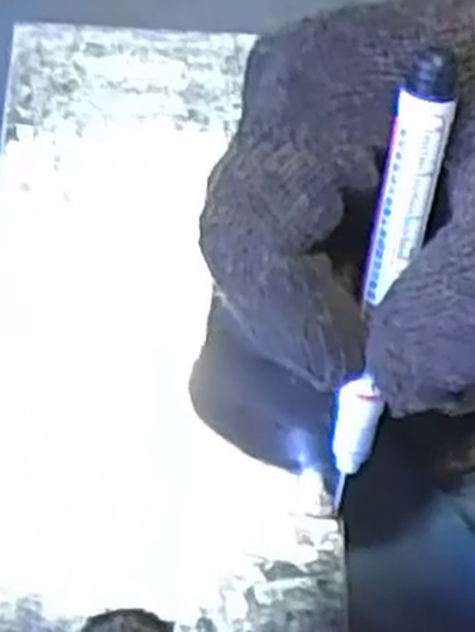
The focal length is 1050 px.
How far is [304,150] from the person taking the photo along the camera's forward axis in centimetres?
21.6

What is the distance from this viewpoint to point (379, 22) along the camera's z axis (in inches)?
8.75

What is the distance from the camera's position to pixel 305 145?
21.6cm

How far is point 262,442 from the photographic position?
0.29m

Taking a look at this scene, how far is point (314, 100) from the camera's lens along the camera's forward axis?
0.22 m

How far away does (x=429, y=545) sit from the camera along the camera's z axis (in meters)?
0.31

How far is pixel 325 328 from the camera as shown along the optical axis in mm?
231

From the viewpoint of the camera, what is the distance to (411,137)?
0.711 ft

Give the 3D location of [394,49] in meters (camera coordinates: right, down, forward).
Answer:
(0.033, -0.056, 0.218)

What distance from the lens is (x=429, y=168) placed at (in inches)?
8.64

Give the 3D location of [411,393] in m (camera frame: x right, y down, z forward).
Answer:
(0.037, 0.016, 0.229)

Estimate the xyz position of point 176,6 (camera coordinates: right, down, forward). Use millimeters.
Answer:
(-19, -100, 329)
